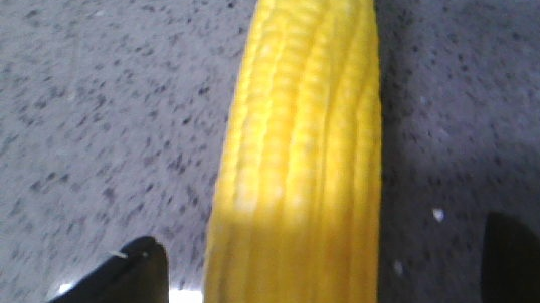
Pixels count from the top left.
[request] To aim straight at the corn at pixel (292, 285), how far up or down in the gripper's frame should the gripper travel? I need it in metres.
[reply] In the gripper frame, the vertical correction needed to align with the corn is 0.009 m down.
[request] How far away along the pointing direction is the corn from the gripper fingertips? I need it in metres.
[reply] Measured along the approach axis, the fingertips are short of the corn by 0.006 m.
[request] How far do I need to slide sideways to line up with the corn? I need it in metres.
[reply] The arm's lateral step to align the jaws with the corn is 0.010 m to the left.
